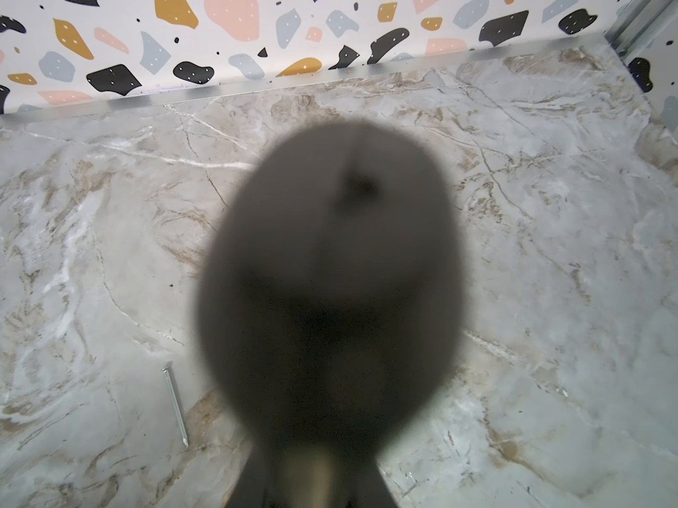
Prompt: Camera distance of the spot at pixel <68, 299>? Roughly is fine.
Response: Approx. 24 centimeters

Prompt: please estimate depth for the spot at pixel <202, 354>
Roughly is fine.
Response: Approx. 24 centimeters

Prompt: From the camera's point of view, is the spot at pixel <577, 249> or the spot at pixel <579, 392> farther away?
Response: The spot at pixel <577, 249>

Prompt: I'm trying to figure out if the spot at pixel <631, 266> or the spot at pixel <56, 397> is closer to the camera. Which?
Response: The spot at pixel <56, 397>

